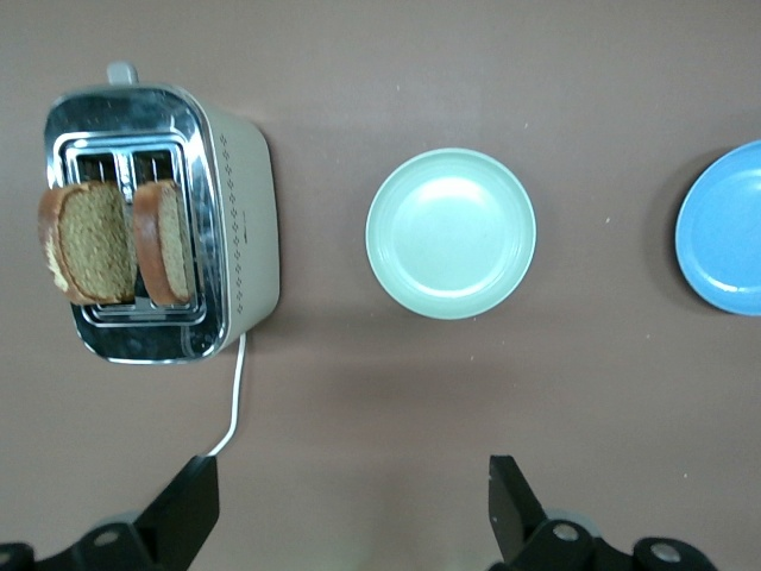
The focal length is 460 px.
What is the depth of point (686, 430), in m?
0.589
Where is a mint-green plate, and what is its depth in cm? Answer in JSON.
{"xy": [448, 232], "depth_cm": 56.1}
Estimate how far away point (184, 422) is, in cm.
64.4
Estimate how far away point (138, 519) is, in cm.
11.3
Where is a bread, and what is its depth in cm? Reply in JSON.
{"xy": [95, 237], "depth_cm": 39.8}
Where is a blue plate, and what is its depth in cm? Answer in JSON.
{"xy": [725, 227], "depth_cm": 53.8}
